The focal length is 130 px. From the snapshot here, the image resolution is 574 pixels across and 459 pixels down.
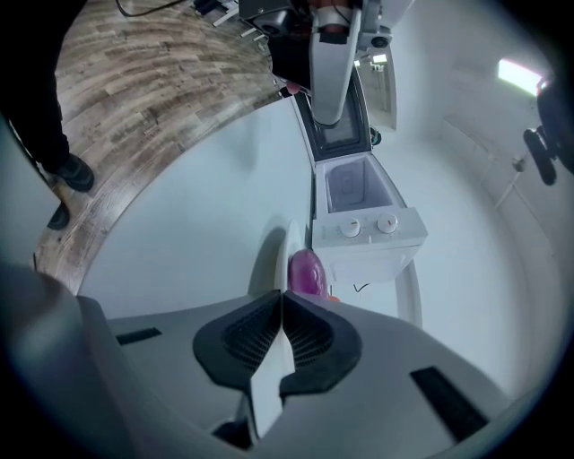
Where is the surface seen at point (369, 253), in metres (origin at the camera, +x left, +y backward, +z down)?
(-0.177, -0.254, 0.058)

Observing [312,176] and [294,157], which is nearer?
[294,157]

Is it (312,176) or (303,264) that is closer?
(303,264)

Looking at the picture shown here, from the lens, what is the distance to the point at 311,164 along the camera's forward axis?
551mm

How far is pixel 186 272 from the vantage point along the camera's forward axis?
0.07 meters

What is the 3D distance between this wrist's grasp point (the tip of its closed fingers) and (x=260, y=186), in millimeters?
113

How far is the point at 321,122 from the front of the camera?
102mm

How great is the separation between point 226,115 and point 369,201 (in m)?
1.53

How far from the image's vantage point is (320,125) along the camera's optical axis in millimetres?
107

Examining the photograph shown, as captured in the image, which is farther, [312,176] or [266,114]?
[312,176]

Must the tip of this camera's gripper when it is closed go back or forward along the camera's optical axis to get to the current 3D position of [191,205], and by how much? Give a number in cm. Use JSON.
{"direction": "back", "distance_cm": 3.1}

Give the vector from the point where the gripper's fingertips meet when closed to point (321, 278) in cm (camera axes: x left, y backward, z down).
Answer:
(-5.2, -5.0, 1.2)

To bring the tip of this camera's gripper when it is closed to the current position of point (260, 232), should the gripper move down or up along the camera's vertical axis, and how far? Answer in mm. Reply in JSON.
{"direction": "up", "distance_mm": 45}

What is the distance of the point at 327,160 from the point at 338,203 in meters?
0.26

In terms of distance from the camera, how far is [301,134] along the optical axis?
467mm

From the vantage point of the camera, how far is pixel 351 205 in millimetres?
672

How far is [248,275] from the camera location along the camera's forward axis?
0.12 meters

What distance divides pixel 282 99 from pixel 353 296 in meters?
1.44

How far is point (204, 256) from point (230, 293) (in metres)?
0.04

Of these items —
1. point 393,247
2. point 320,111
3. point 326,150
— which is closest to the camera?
point 320,111

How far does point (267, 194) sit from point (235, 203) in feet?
0.21

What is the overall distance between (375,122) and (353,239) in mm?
3417

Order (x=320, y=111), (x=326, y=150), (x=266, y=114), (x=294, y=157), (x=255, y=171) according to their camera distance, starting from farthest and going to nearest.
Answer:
(x=326, y=150), (x=294, y=157), (x=266, y=114), (x=255, y=171), (x=320, y=111)

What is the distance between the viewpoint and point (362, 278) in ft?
1.25

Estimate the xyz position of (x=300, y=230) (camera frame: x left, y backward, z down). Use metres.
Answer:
(-0.032, -0.282, 0.012)

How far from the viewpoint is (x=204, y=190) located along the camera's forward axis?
0.09m

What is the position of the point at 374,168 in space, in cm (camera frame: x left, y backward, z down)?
(-31.0, -39.8, -19.8)
